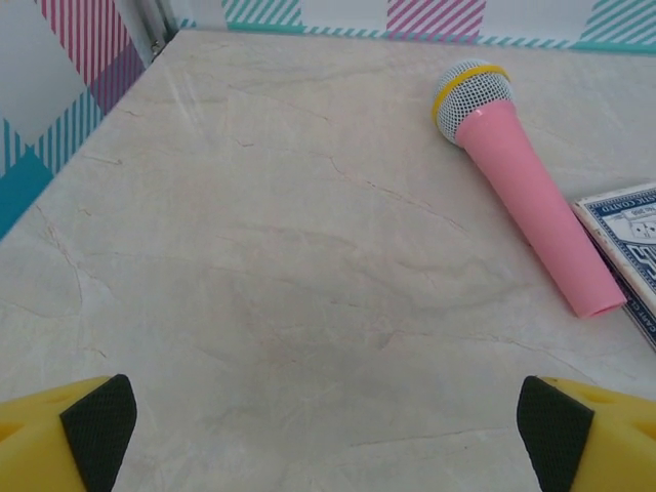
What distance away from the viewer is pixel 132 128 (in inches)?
12.71

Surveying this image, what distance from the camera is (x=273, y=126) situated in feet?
1.020

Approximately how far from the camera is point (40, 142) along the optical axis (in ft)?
1.130

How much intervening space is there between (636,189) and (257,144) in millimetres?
241

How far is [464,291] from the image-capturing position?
218 millimetres

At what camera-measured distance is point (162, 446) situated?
18.4 centimetres

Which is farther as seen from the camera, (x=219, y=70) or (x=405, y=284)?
(x=219, y=70)

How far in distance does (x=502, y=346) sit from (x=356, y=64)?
0.874 ft

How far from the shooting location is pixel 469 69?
25.3cm

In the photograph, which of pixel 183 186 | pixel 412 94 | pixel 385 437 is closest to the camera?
pixel 385 437

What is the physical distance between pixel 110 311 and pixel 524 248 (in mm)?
238

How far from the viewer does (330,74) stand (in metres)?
0.346

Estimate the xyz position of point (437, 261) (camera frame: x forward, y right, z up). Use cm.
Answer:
(22.9, 6.5, -0.8)

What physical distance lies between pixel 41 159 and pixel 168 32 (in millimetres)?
204

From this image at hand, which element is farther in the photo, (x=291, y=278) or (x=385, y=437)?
(x=291, y=278)

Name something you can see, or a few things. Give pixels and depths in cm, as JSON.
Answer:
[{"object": "pink microphone", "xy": [523, 174], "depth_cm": 22.4}, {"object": "blue printed box", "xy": [625, 241], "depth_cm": 20.6}]

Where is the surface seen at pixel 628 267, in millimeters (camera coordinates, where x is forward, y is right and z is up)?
(197, 152, -10)

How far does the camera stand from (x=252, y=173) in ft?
0.927
